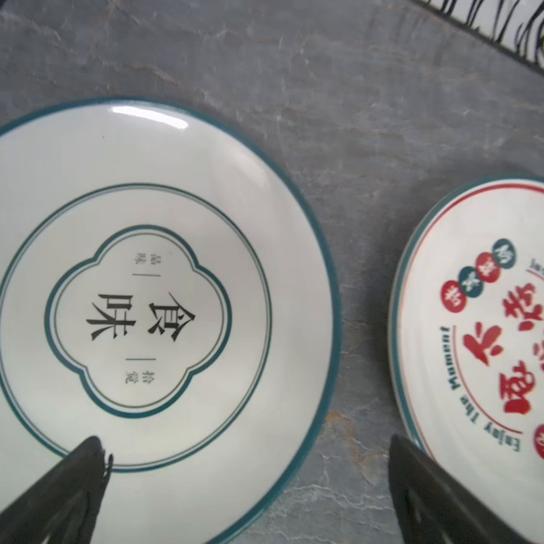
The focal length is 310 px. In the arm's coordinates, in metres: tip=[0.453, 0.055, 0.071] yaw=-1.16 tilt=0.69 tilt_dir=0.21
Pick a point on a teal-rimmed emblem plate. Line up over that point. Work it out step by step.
Teal-rimmed emblem plate: at (98, 320)
Going straight down, the gripper lands at: (226, 411)
Gap right in the image: about -0.065 m
Gap up in the image: about 0.041 m
Image right, in the arm's axes = (cos(yaw), sin(yaw)) = (cos(-1.16), sin(-1.16)) = (0.399, -0.917)
Image up, in the arm's axes = (-sin(yaw), cos(yaw)) = (0.917, 0.399)
Move = gap right * image right + gap up * image up = -0.065 * (0.399, -0.917) + 0.041 * (0.917, 0.399) = (0.012, 0.076) m
New position = tip + move = (0.453, 0.055) + (0.012, 0.076) = (0.465, 0.131) m
Distance to move = sqrt(0.012^2 + 0.076^2) = 0.077 m
Lined up before moving (within 0.02 m)? 0.077 >= 0.02, so no
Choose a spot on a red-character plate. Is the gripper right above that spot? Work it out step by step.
Red-character plate: at (531, 359)
Going straight down, the gripper lands at: (226, 411)
Gap right in the image: about 0.188 m
Gap up in the image: about 0.021 m
Image right, in the arm's axes = (cos(yaw), sin(yaw)) = (cos(-1.16), sin(-1.16)) = (0.399, -0.917)
Image up, in the arm's axes = (-sin(yaw), cos(yaw)) = (0.917, 0.399)
Move = gap right * image right + gap up * image up = 0.188 * (0.399, -0.917) + 0.021 * (0.917, 0.399) = (0.094, -0.164) m
New position = tip + move = (0.453, 0.055) + (0.094, -0.164) = (0.547, -0.109) m
Distance to move = sqrt(0.094^2 + (-0.164)^2) = 0.189 m
Lined up (within 0.02 m)? 0.189 >= 0.02, so no
